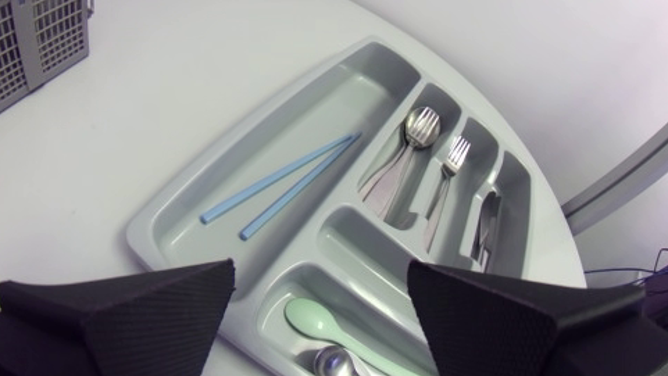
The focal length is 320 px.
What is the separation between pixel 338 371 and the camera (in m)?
0.182

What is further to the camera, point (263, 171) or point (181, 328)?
point (263, 171)

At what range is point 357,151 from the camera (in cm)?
31.5

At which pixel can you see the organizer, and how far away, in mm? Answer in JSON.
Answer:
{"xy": [157, 231], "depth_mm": 172}

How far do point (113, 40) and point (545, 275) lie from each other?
624 millimetres

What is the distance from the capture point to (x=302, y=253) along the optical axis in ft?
0.624

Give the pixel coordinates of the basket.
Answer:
(18, 29)

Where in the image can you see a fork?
(452, 161)

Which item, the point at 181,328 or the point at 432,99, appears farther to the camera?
the point at 432,99

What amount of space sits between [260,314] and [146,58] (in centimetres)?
27.4

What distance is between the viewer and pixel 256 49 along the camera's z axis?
0.346 m

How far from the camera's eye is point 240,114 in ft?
0.927

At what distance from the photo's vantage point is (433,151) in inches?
13.47

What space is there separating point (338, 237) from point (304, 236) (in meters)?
0.046

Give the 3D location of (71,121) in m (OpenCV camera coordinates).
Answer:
(-0.226, -0.058, 0.198)

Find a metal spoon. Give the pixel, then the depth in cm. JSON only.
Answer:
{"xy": [345, 366], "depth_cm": 18.6}

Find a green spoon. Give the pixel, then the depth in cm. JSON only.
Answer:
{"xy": [315, 321], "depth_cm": 20.1}

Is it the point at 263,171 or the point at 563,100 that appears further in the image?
the point at 563,100

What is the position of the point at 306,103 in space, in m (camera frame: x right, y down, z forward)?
(-0.026, -0.080, 0.290)

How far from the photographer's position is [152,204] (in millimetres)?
169

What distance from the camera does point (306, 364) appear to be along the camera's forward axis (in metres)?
0.187

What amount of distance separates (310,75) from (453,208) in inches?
8.17
